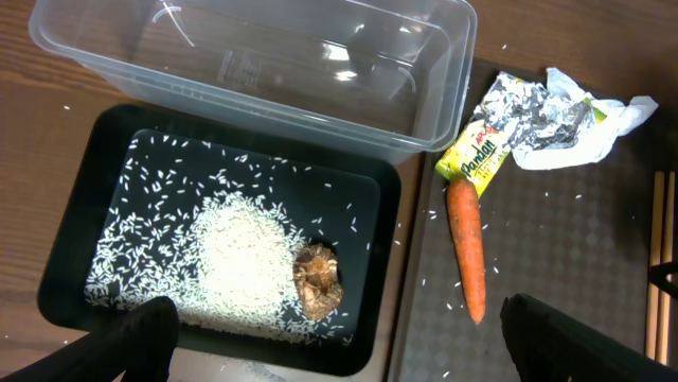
Q1. If the photo were rotated a quarter turn counterclockwise, would the orange carrot near (466,243) end up nearer the top or bottom?
A1. top

Q2. Which side of the photo, bottom or top, should a crop start from so that the yellow-green wrapper near (475,159) disappears before the orange carrot near (466,243)?
A2. top

Q3. If the orange carrot near (466,243) were nudged toward the picture's centre line, which way would it travel, right or left?
A3. left

Q4. If the camera swivels sideways, in which direction, left or right, is the yellow-green wrapper near (475,159) lost before it is ever centred?
A4. left

Q5. Sliding a ruler held flat across the picture from its bottom edge upward, which of the yellow-green wrapper near (475,159) or the orange carrot near (466,243) does the ruler reach first?
A5. the orange carrot

Q6. Suppose the image is cut in two down the middle and only the right piece is saved. Is the yellow-green wrapper near (475,159) in the saved piece?
A6. yes

